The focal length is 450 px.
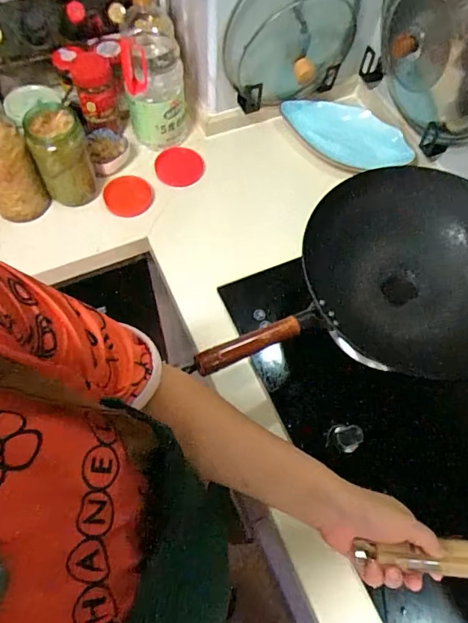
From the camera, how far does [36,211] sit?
851 mm

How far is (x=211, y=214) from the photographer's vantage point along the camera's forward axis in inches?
42.18

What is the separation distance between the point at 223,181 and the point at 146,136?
201 millimetres

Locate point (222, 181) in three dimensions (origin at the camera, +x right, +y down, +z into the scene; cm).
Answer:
(-2.7, -29.7, 104.3)

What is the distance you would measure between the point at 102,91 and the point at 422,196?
61.0 centimetres

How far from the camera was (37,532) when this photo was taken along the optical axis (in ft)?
0.862

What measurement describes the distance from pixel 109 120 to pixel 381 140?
22.34 inches

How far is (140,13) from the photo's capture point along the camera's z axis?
0.786 m

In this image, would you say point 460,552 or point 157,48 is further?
point 157,48

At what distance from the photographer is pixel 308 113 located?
961mm

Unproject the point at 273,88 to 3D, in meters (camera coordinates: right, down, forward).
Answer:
(0.080, -0.454, 0.925)

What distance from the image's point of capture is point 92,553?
11.56 inches

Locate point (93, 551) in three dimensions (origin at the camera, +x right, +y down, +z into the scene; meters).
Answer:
(-0.091, 0.156, 0.295)

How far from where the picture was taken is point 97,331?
0.379 metres

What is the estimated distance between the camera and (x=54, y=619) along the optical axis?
0.250m

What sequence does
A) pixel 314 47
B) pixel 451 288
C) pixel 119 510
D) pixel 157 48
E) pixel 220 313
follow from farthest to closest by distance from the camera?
pixel 220 313 → pixel 314 47 → pixel 157 48 → pixel 451 288 → pixel 119 510

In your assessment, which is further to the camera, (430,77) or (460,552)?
(430,77)

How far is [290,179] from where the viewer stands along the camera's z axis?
102.5 centimetres

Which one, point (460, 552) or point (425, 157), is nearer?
point (460, 552)

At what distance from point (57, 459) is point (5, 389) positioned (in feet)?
0.188

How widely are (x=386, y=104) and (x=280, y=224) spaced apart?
1.154 ft

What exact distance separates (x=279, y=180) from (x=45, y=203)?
0.500 meters

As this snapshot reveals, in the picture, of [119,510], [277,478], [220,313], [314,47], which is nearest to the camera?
[119,510]
